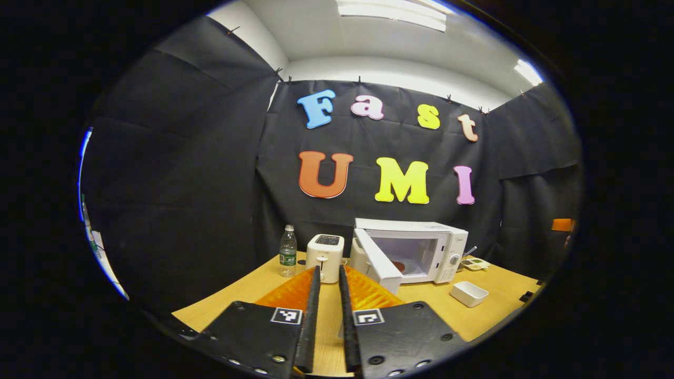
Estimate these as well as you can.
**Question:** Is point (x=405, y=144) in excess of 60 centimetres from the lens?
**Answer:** yes

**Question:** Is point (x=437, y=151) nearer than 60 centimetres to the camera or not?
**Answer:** no

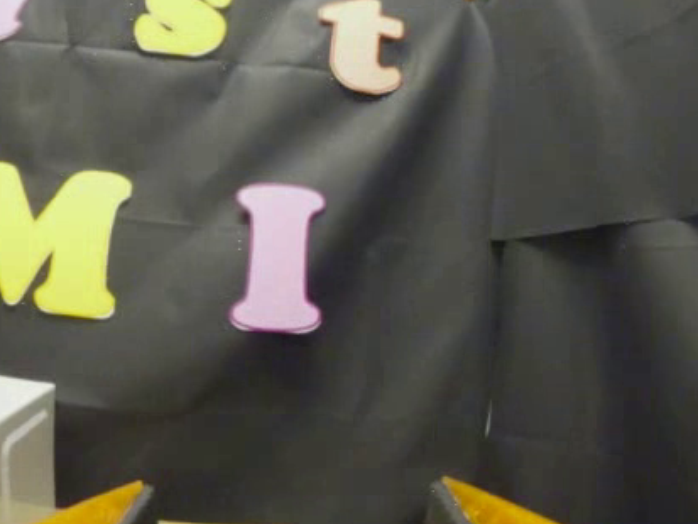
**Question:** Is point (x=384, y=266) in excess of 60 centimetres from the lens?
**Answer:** yes

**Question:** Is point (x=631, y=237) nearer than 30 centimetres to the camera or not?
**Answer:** no

